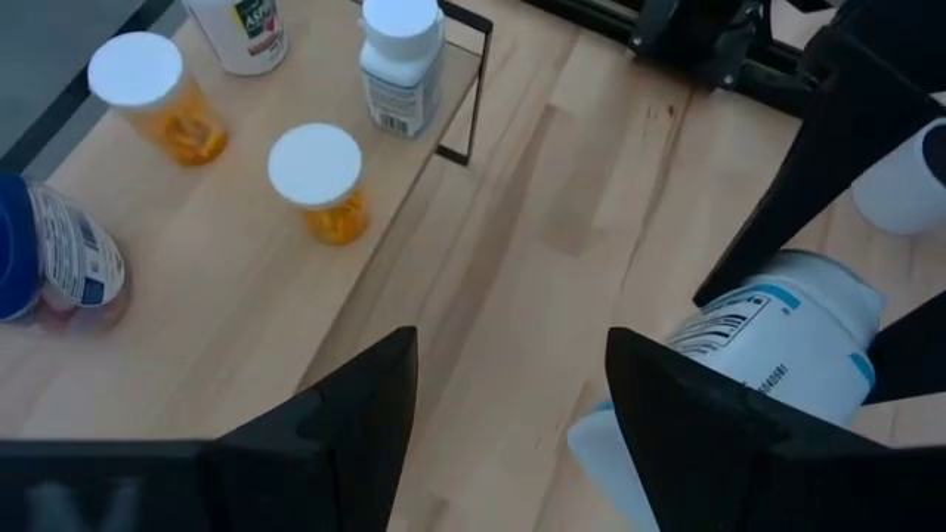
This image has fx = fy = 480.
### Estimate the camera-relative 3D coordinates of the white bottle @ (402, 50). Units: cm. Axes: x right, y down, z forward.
(-3.8, -11.5, 24.9)

